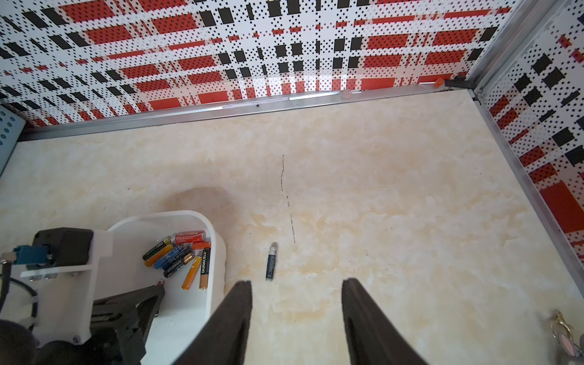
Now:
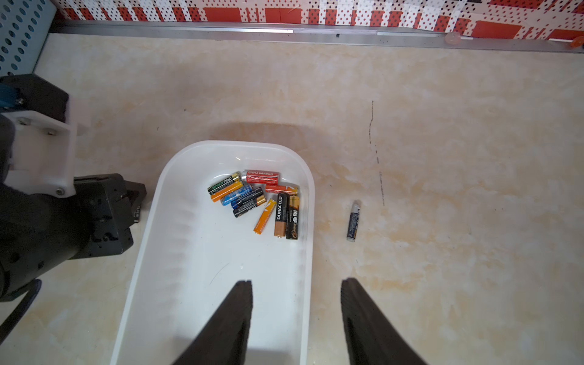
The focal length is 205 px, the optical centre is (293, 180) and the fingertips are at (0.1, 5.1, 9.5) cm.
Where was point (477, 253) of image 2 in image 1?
[374, 271]
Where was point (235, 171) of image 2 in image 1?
[166, 236]
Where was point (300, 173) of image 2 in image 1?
[209, 230]
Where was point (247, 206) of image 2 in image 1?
[176, 266]
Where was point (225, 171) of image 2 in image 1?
[157, 237]
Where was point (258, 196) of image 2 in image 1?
[186, 255]
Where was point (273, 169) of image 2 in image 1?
[197, 228]
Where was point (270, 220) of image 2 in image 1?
[196, 275]
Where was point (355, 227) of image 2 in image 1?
[273, 267]
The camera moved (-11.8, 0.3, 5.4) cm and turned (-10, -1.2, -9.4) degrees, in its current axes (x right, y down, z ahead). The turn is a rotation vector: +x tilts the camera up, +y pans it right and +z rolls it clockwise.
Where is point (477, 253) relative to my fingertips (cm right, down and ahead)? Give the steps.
In image 1: (374, 271)
Lens distortion: small
Corrected for the turn = (374, 271) rotated by (10, 1.2, 9.4) degrees = (361, 243)
Shift in x = 361 - 477 = -116 px
Pixels from centre = 361 - 293 = 68 px
Depth = (focal length * move right - pixels from centre * move ahead) / shift = (205 * (-11.8) - 68 * 5.4) / (-116) = (-2419 - 367.2) / (-116) = -2786.2 / (-116) = 24.0 cm
Right of the camera ≈ 21.6 cm
Down from the camera ≈ 8.1 cm
Offset = (right, down, depth) - fingertips = (21.6, 8.1, 24.0) - (0.1, 5.1, 9.5) = (21.5, 3.0, 14.5) cm
If I closed now, would that point be between the fingertips? no
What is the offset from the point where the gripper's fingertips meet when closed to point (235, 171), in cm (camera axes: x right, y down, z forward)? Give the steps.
In image 1: (166, 236)
Lens distortion: small
Corrected for the turn = (166, 236) rotated by (10, 1.2, 9.4) degrees = (170, 179)
Shift in x = 170 - 235 = -65 px
Pixels from centre = 170 - 293 = -123 px
Depth = (focal length * move right - pixels from centre * move ahead) / shift = (205 * (-11.8) - (-123) * 5.4) / (-65) = (-2419 - (-664.2)) / (-65) = -1754.8 / (-65) = 27.0 cm
Right of the camera ≈ -7.7 cm
Down from the camera ≈ -1.0 cm
Offset = (right, down, depth) - fingertips = (-7.7, -1.0, 27.0) - (0.1, 5.1, 9.5) = (-7.8, -6.1, 17.5) cm
If I closed now, would that point be between the fingertips? no
